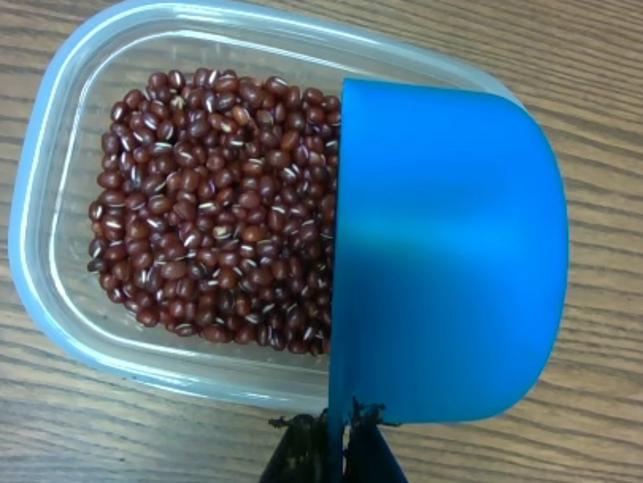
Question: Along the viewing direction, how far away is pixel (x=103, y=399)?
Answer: The z-distance from the camera to pixel (x=103, y=399) is 0.214 metres.

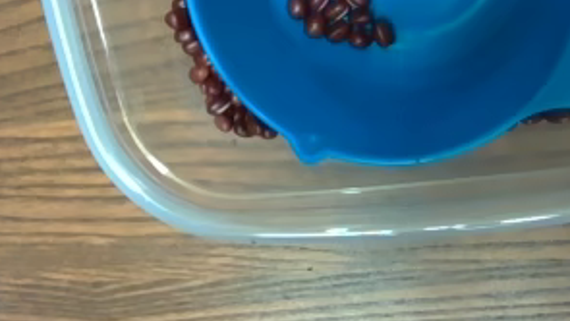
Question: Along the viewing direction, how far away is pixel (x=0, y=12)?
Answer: The z-distance from the camera to pixel (x=0, y=12) is 0.240 metres.

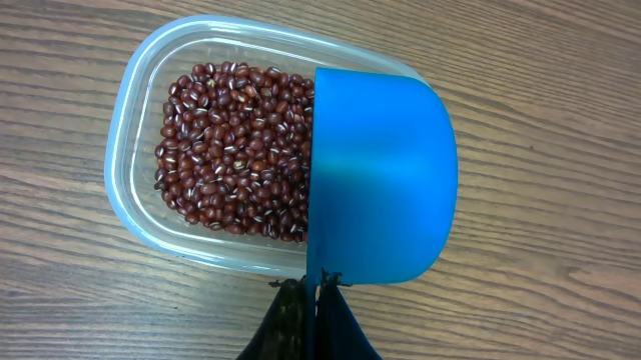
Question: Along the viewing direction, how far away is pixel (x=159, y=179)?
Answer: The z-distance from the camera to pixel (x=159, y=179) is 0.170 metres.

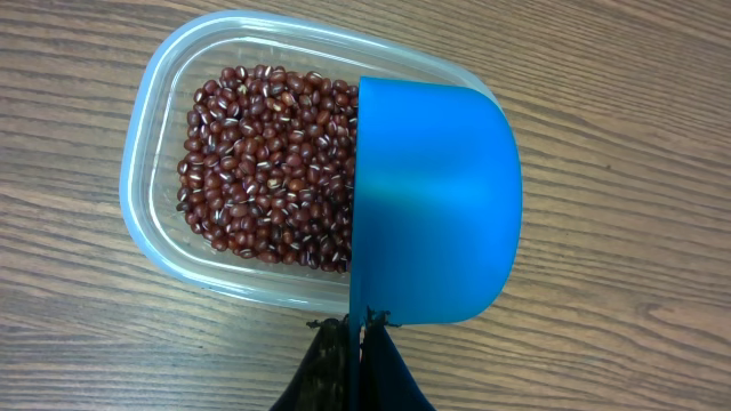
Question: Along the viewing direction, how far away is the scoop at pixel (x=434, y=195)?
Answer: The z-distance from the camera to the scoop at pixel (x=434, y=195) is 0.111 metres.

